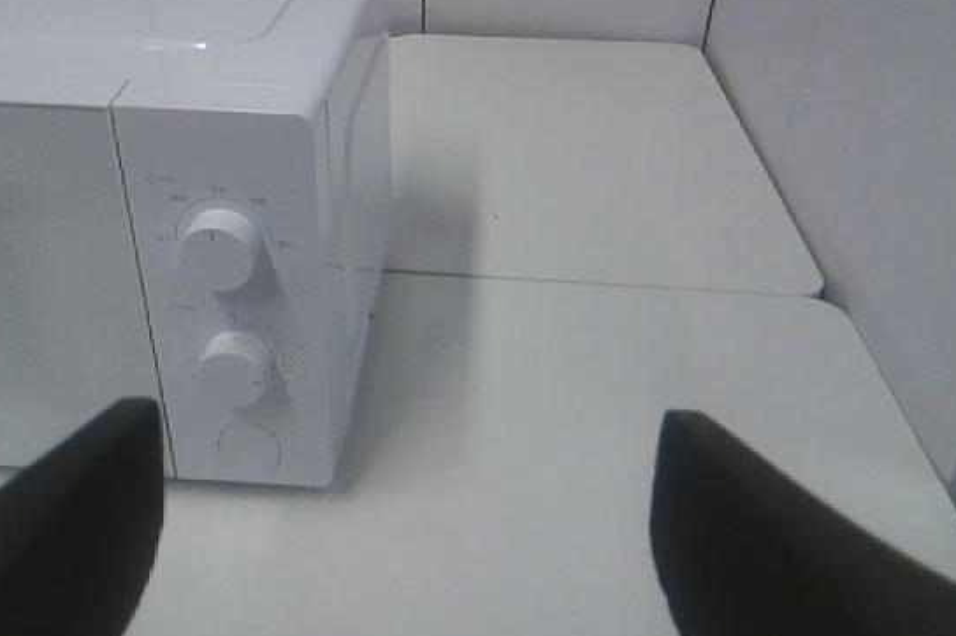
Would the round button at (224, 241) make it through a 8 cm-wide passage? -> yes
